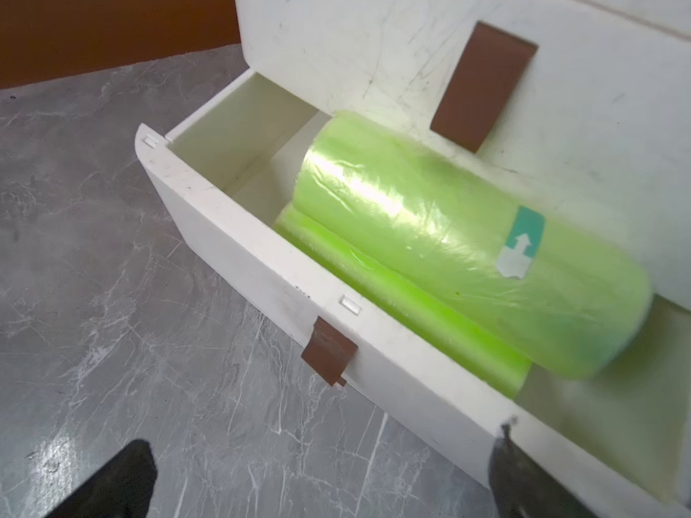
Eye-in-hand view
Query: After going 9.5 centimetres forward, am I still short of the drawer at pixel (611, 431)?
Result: no
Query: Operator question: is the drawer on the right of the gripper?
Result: yes
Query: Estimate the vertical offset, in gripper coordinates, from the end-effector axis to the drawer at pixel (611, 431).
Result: down: 4.3 centimetres
